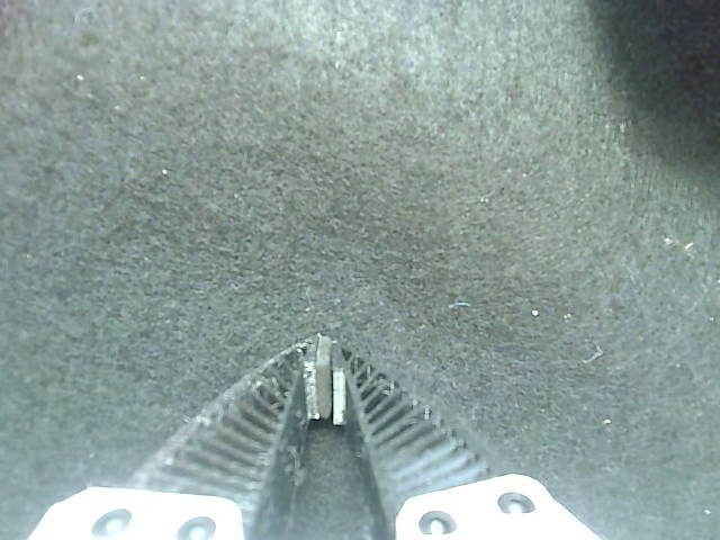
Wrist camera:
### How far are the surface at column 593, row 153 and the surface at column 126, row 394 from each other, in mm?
128 millimetres

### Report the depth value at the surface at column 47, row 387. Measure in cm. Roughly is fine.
12 centimetres

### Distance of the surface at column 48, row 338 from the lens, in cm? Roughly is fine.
12 centimetres

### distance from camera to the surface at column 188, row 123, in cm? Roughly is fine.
12 centimetres

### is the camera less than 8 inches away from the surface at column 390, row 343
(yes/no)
yes

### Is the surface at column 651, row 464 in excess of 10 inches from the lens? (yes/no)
no

